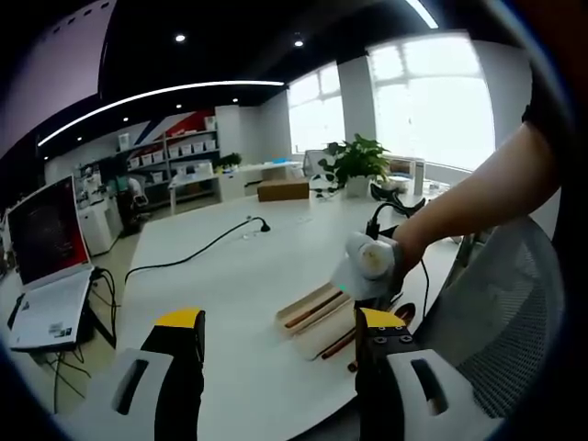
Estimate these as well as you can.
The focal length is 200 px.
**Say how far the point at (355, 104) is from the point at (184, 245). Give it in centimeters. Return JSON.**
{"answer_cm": 325.5}

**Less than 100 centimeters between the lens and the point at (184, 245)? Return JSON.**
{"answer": true}

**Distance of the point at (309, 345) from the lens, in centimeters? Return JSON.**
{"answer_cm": 28.0}

